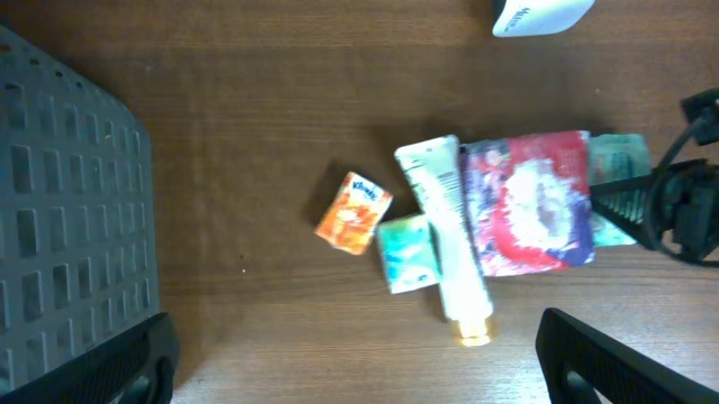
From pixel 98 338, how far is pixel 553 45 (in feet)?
1.682

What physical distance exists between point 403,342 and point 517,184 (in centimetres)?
21.0

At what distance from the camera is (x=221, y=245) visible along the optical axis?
39.6cm

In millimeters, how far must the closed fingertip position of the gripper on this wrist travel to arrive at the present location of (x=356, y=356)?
338

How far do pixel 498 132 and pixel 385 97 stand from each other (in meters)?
0.131

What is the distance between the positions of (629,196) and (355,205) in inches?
10.00

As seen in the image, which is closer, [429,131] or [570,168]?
[570,168]

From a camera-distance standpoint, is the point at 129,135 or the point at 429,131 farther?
the point at 429,131

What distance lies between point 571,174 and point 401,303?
0.714ft

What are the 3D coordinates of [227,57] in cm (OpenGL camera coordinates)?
(-14.4, 15.7, -39.2)

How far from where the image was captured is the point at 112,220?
0.991 ft

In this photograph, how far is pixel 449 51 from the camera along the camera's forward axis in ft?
1.315

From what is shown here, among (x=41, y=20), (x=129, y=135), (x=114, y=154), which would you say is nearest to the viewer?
(x=114, y=154)

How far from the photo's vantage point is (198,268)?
1.298 feet

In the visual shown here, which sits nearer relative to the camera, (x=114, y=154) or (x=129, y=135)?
(x=114, y=154)

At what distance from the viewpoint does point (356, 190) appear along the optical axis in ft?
1.235

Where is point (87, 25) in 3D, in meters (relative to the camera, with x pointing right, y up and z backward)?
(-0.292, 0.190, -0.385)

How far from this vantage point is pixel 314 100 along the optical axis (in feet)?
1.301

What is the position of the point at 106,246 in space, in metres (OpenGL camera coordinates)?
(-0.204, -0.035, -0.289)

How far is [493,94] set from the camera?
40.4 cm

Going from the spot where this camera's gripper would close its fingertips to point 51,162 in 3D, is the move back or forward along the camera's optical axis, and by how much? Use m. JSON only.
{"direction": "forward", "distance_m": 0.137}

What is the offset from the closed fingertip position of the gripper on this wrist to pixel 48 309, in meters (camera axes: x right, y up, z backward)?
(-0.189, -0.031, -0.124)

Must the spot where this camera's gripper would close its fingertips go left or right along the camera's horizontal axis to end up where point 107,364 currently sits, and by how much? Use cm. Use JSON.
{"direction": "left", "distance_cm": 4.8}

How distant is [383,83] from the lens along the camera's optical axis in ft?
1.310

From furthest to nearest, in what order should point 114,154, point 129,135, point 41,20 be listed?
point 41,20 → point 129,135 → point 114,154

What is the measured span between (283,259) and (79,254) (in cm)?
18.6

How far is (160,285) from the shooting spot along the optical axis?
0.394 metres
